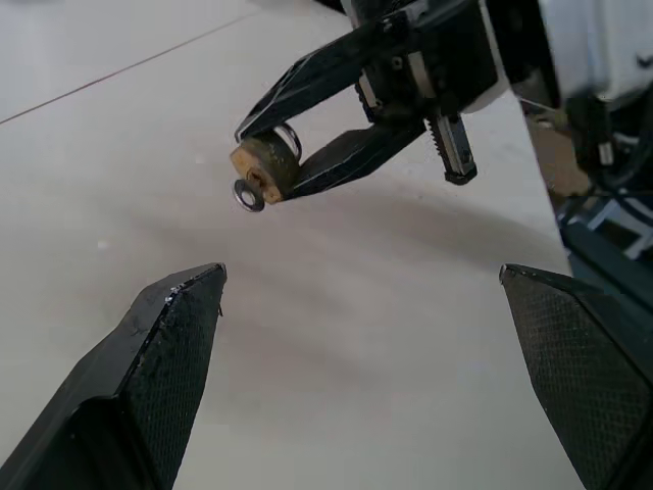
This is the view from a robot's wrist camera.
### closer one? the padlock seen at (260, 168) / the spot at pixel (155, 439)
The spot at pixel (155, 439) is nearer the lens.

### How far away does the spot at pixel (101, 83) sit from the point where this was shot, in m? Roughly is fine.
Roughly 0.30 m from the viewpoint.

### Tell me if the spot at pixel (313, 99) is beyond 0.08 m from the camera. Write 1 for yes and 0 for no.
1

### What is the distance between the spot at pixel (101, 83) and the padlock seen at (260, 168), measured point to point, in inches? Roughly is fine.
Straight line: 9 in.

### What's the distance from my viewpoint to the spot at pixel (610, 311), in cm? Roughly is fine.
Roughly 7 cm from the viewpoint.

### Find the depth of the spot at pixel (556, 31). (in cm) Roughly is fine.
That's 13 cm.

